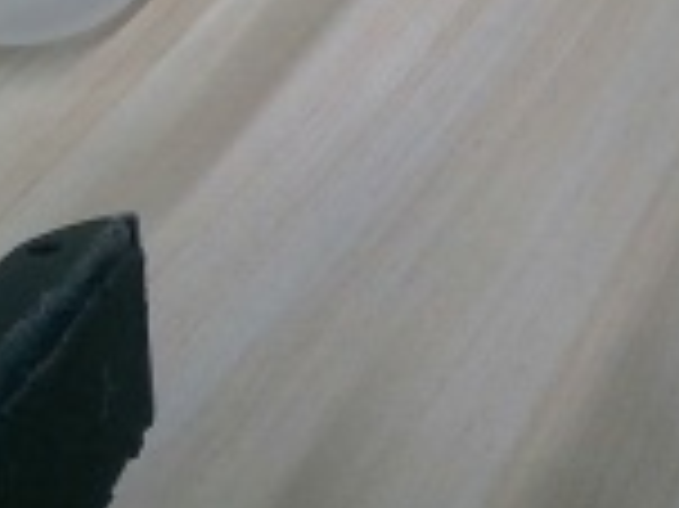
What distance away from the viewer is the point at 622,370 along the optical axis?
0.142 metres

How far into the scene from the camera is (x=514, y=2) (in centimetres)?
17.4

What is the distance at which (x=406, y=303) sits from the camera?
147 millimetres

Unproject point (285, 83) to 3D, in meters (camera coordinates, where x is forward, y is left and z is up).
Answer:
(0.166, 0.009, 0.029)

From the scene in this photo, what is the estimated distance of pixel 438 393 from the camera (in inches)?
5.54

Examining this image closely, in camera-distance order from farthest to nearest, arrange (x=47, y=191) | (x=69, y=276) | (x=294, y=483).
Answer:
(x=47, y=191) → (x=294, y=483) → (x=69, y=276)

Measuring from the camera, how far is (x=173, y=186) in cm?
15.7

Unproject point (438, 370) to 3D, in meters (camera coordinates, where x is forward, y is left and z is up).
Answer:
(0.142, -0.015, -0.017)

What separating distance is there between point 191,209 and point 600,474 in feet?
0.240

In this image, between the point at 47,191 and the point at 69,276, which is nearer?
the point at 69,276

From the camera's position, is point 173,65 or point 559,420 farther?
point 173,65

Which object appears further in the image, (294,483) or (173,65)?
(173,65)

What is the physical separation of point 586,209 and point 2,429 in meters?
0.108

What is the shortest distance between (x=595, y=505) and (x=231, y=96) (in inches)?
3.42

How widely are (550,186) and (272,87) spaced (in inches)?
1.95

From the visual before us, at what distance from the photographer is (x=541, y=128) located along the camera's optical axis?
6.36 inches

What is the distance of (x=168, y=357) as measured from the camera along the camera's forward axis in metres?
0.143

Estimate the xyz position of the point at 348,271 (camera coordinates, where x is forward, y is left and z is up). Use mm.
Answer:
(150, -2, -3)

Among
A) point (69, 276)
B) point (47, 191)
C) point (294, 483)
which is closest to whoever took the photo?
point (69, 276)

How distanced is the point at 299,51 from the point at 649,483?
0.091 meters

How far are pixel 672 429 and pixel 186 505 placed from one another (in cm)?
6.8

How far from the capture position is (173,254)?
15.1cm

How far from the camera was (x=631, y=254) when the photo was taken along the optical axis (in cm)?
15.0
